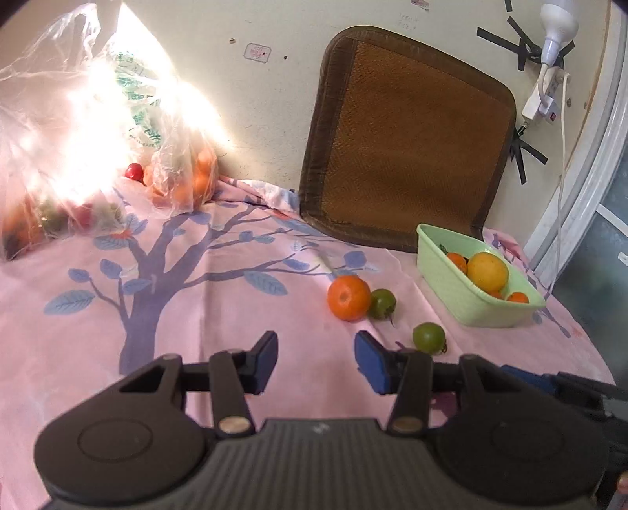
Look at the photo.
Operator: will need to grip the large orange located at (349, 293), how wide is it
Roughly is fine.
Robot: approx. 4 cm
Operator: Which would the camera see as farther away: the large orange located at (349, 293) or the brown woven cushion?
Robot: the brown woven cushion
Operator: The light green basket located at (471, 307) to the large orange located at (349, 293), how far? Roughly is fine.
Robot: approx. 15 cm
